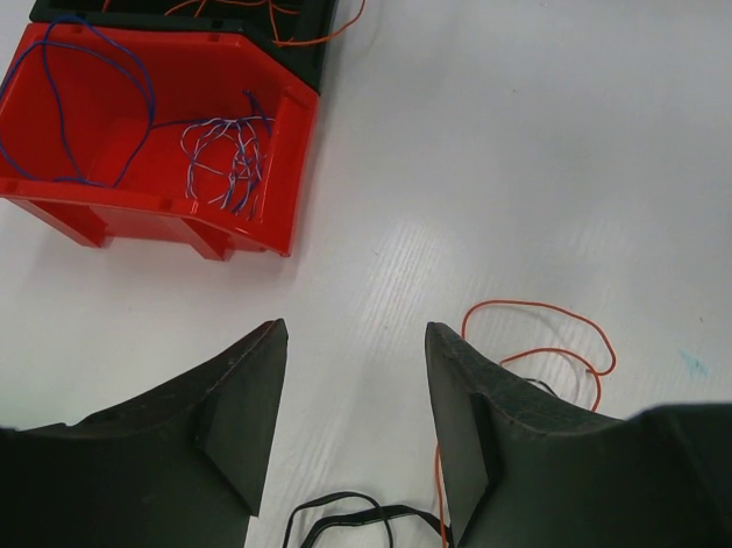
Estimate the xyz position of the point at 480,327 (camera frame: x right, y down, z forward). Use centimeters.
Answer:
(7.2, 3.4, 28.5)

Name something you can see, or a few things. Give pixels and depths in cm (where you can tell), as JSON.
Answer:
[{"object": "black strand", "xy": [347, 519]}, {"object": "red bin", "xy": [149, 134], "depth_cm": 34.6}, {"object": "orange strand", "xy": [547, 349]}]

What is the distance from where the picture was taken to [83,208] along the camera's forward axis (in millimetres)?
281

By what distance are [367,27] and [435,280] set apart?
0.223 metres

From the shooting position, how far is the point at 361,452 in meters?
0.266

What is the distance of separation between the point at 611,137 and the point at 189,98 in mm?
304

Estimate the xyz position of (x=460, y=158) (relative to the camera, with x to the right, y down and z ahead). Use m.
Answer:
(0.068, -0.082, 0.326)

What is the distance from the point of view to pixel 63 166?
306mm

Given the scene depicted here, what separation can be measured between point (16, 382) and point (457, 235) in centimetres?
30.3

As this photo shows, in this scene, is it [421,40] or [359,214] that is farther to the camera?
[421,40]

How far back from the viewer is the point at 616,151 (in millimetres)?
320

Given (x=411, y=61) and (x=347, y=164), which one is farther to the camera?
(x=411, y=61)

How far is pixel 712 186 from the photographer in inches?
12.07

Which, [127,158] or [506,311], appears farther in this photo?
[127,158]

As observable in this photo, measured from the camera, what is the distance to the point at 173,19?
11.14 inches

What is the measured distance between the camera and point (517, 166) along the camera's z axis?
1.053 ft

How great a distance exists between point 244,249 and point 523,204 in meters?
0.192

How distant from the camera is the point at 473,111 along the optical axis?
13.33 inches
